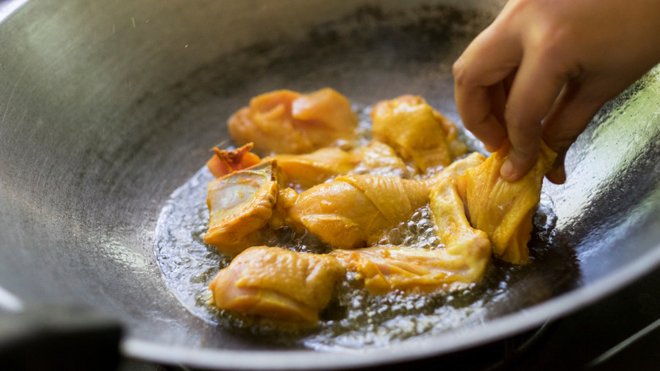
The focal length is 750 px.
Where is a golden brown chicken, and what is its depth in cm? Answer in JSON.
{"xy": [364, 205], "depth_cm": 37.2}
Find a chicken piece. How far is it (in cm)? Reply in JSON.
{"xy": [426, 262], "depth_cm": 35.2}
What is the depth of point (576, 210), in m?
0.380
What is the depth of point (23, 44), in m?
0.401
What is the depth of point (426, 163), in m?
0.428
